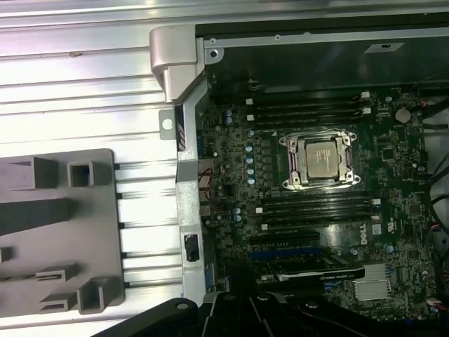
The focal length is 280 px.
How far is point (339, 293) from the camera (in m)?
0.35
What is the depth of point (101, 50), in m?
0.38
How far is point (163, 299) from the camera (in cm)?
36.8
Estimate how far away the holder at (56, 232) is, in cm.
35.4
